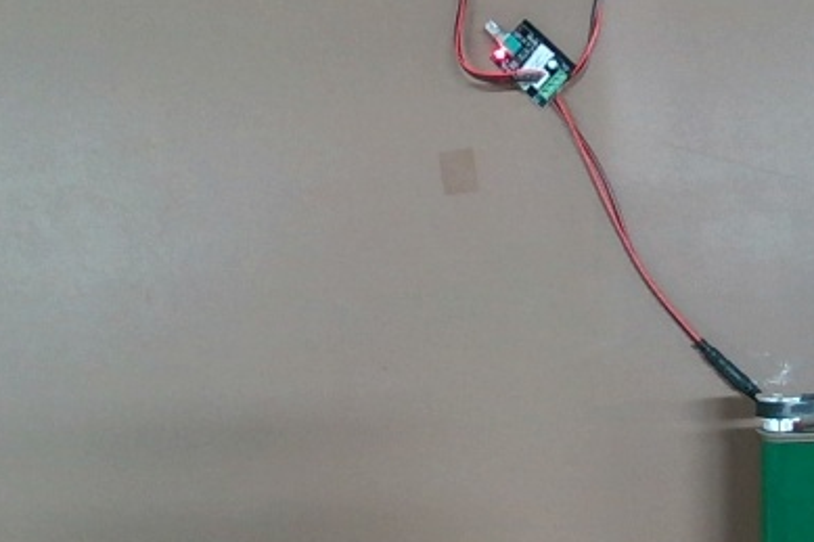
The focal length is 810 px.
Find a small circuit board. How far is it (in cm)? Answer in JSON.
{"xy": [524, 49], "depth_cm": 53.8}
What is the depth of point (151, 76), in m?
0.557
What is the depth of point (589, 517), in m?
0.565
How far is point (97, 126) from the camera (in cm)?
56.1
